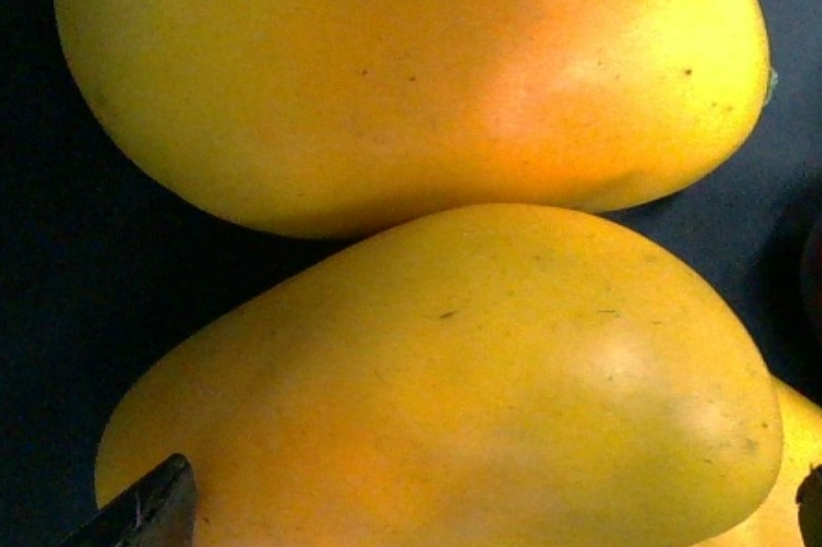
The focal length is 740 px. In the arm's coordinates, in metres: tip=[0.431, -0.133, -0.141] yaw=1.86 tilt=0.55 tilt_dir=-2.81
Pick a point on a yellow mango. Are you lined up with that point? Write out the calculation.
Yellow mango: at (335, 54)
Spot straight below the gripper: (494, 488)
Error right in the image ~ -0.022 m
Error up in the image ~ 0.059 m
Image right, in the arm's axes = (cos(yaw), sin(yaw)) = (cos(1.86), sin(1.86)) = (-0.285, 0.958)
Image up, in the arm's axes = (-sin(yaw), cos(yaw)) = (-0.958, -0.285)
Move = error right * image right + error up * image up = -0.022 * (-0.285, 0.958) + 0.059 * (-0.958, -0.285) = (-0.050, -0.038) m
Target = tip + move = (0.431, -0.133) + (-0.050, -0.038) = (0.381, -0.171) m
Distance to move = sqrt((-0.050)**2 + (-0.038)**2) = 0.063 m
Lined up (within 0.02 m)? 0.063 >= 0.02, so no
